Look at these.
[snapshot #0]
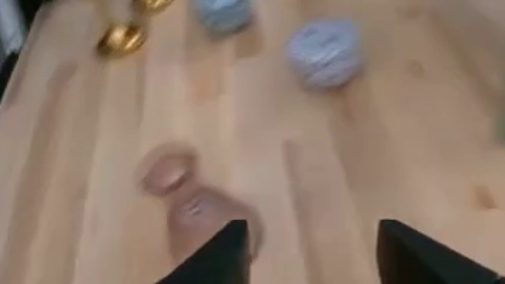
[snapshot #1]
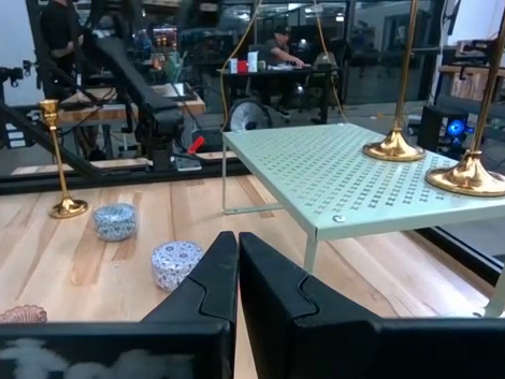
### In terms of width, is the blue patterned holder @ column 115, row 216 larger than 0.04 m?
yes

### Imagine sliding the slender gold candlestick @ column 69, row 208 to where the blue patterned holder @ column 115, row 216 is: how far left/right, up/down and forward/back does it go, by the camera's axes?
right by 0.111 m / down by 0.006 m / back by 0.108 m

